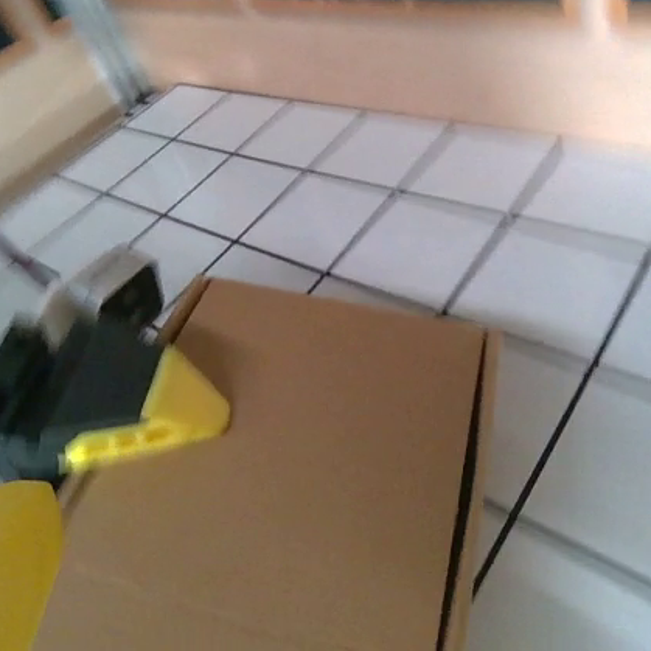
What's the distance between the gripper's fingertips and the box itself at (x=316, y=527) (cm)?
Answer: 14.8
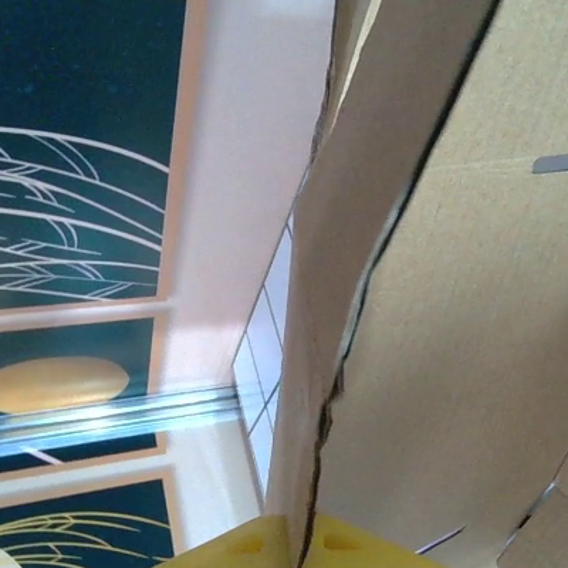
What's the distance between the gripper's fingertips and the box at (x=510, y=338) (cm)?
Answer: 9.9
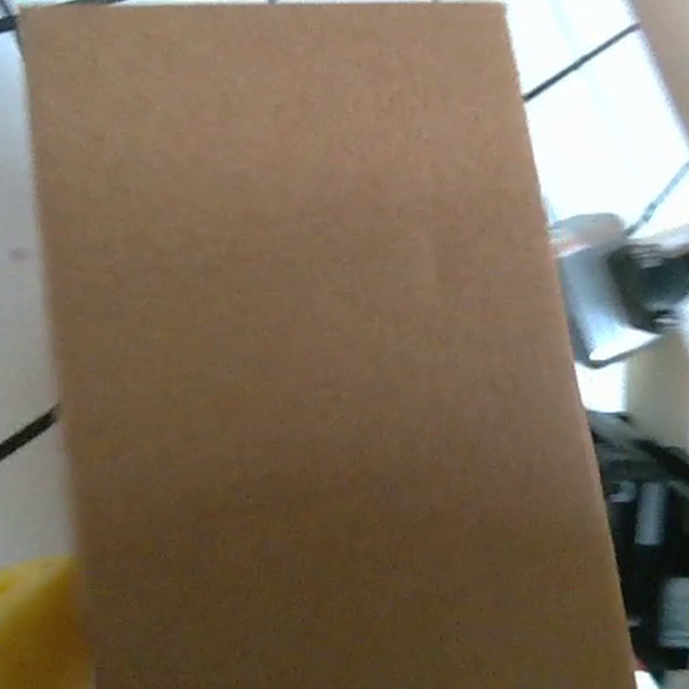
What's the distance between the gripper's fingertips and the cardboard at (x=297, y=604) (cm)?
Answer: 2.2
